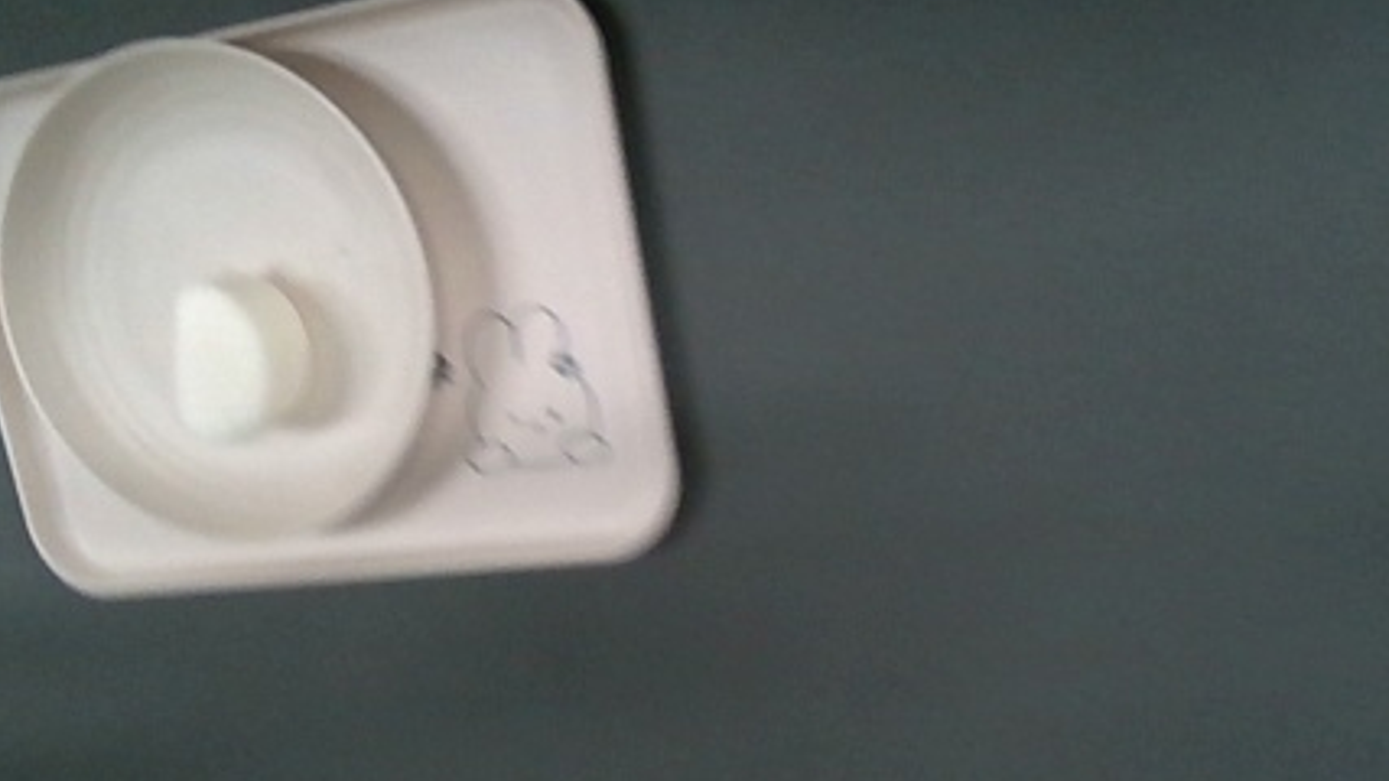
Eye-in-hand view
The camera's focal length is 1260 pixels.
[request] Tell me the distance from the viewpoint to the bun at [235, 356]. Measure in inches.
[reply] 18.3 in
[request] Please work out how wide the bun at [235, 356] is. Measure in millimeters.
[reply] 50 mm
